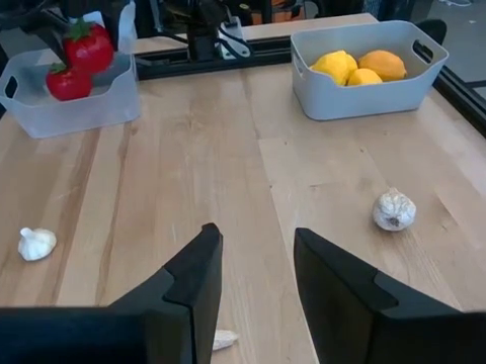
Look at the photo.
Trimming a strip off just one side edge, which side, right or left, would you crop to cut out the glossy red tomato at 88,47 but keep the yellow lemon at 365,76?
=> left
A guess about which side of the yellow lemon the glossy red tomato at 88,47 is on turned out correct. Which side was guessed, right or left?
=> left
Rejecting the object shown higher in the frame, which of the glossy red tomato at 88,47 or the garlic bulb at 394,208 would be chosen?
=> the garlic bulb
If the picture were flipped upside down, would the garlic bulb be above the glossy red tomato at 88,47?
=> yes
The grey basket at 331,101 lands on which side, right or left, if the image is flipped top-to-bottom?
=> right
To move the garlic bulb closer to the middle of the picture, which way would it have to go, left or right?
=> left
